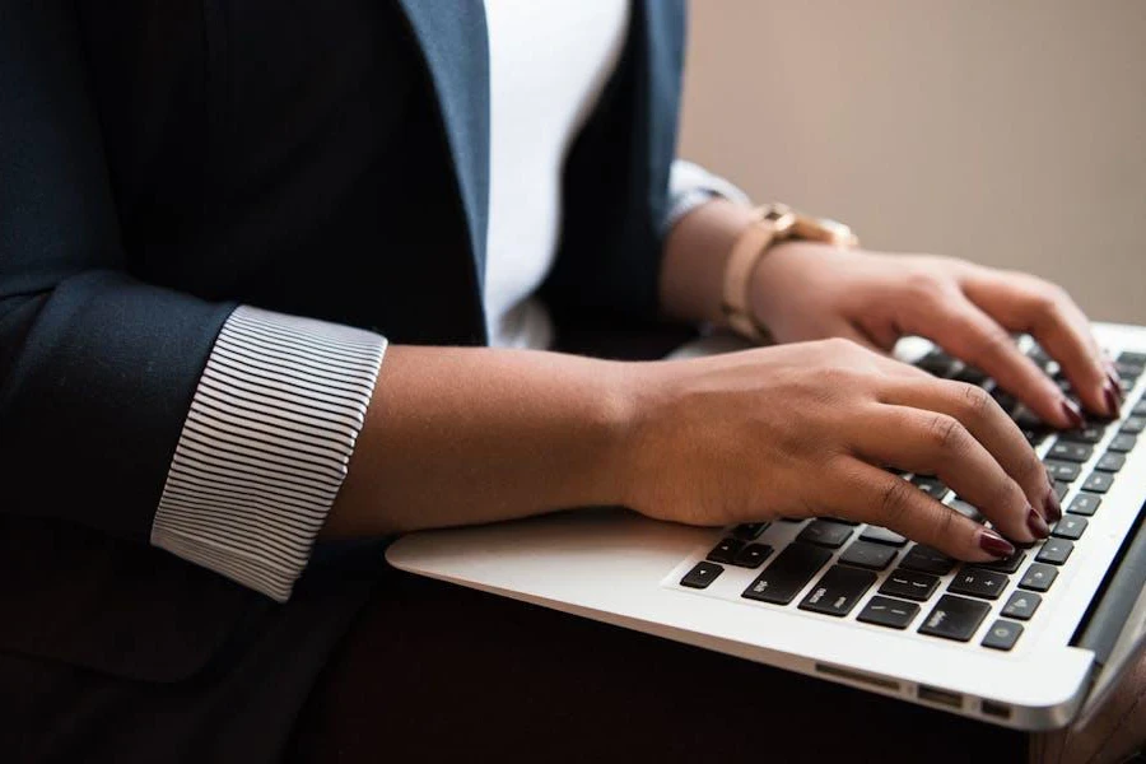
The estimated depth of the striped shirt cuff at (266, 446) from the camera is 28.1 inches.
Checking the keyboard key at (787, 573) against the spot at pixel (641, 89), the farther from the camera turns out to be the spot at pixel (641, 89).
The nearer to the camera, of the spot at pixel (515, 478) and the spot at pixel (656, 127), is the spot at pixel (515, 478).
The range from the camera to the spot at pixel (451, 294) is 32.2 inches.
